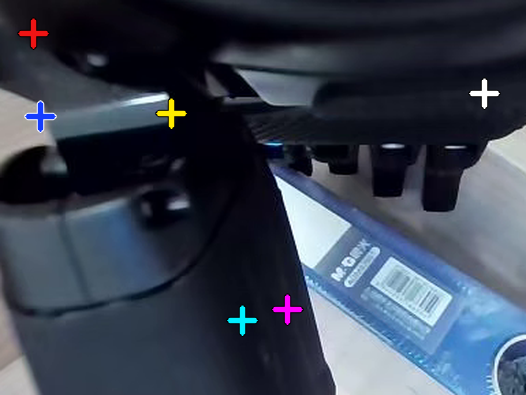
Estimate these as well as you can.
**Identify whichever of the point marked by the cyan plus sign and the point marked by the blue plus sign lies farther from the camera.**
the point marked by the blue plus sign

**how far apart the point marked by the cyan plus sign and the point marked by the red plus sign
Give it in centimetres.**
4.2 centimetres

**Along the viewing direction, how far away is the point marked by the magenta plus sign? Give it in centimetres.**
6.5 centimetres

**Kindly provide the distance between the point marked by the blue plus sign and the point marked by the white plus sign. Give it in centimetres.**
31.6 centimetres

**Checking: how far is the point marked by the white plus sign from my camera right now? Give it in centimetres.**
5.7 centimetres

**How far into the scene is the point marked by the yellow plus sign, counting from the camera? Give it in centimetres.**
5.5 centimetres

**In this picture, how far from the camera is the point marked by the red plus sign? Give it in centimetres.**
5.5 centimetres

